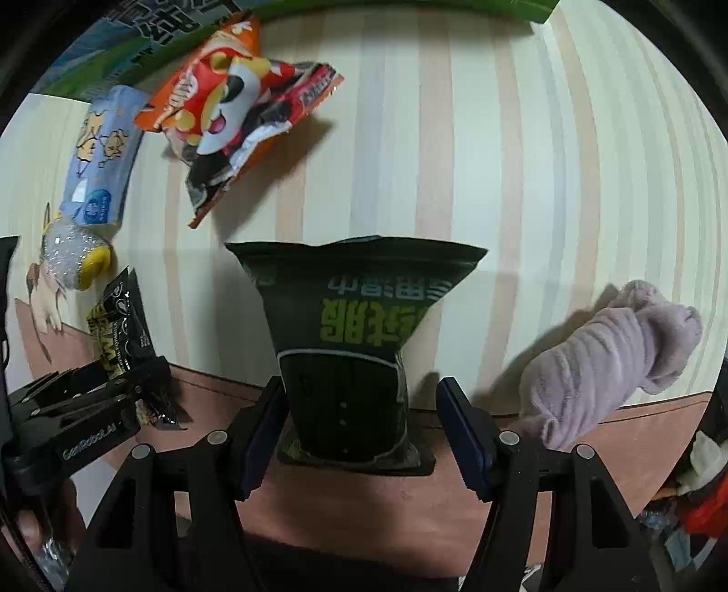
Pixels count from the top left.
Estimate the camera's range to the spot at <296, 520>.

17.4 cm

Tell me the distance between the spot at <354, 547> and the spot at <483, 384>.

18.4 cm

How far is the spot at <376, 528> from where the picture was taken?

16.4 cm

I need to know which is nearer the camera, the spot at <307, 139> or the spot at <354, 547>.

the spot at <307, 139>

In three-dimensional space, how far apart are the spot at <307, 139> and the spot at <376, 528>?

25.0 cm

